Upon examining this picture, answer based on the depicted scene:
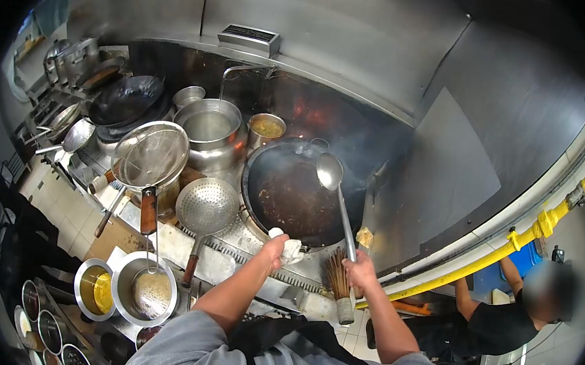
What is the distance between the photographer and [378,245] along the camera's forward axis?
2.443 ft

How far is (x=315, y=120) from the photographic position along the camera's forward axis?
0.934m

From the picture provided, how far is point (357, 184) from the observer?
0.819 meters

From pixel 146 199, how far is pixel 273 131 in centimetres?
67.8

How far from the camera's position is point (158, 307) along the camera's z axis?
855 mm

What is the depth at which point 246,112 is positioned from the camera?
1027mm

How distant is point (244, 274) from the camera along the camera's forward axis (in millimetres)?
422

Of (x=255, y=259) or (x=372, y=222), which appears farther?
(x=372, y=222)

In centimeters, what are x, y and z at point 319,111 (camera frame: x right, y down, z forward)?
(11.7, -32.1, 90.5)

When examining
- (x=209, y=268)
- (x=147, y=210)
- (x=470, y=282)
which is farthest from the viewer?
(x=470, y=282)

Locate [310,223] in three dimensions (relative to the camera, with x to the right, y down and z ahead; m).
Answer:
(0.062, 0.143, 0.723)

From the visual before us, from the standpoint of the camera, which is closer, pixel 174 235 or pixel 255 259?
pixel 255 259

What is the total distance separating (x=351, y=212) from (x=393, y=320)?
0.489m

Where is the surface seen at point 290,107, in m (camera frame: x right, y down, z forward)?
(-0.009, -0.353, 0.943)

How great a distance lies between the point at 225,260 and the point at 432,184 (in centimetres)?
69.0

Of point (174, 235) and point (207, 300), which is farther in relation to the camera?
point (174, 235)

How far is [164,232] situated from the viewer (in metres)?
0.593

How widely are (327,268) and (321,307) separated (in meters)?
0.152

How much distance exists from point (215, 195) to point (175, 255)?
0.290 metres

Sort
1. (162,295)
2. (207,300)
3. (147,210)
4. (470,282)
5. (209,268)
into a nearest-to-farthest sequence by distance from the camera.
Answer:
(207,300)
(147,210)
(209,268)
(162,295)
(470,282)

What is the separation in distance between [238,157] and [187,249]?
0.474 metres

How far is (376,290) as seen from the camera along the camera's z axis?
1.393ft

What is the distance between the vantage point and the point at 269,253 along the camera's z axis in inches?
19.45
